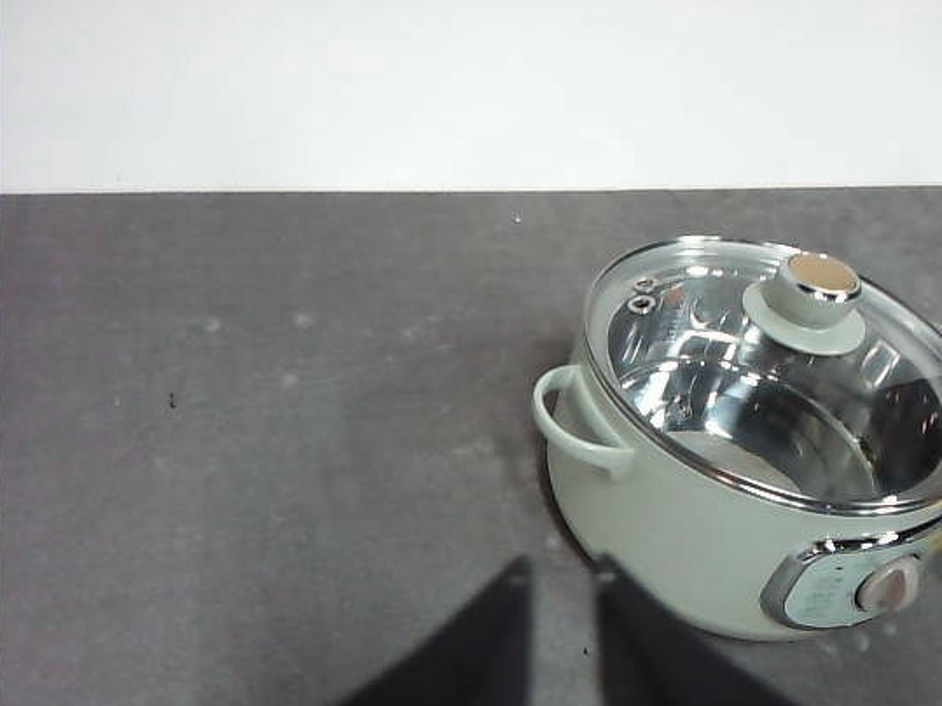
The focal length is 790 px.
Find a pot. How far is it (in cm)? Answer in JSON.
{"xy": [673, 526], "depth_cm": 41.3}
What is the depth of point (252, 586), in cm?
44.7
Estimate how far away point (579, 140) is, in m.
0.822
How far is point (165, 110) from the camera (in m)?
0.669
